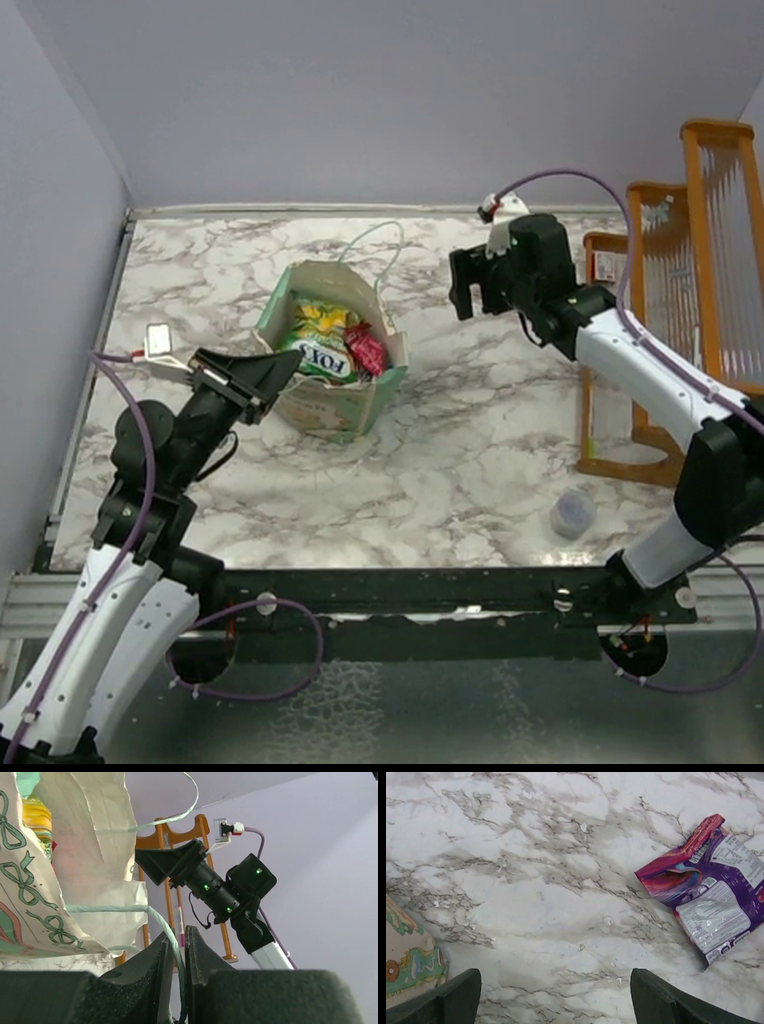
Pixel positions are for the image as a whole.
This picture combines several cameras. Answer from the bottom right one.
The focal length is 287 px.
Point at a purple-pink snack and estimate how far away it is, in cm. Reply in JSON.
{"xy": [716, 887], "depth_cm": 28.9}
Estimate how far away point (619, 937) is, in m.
0.335
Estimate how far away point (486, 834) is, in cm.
35.9
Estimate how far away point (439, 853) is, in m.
0.357
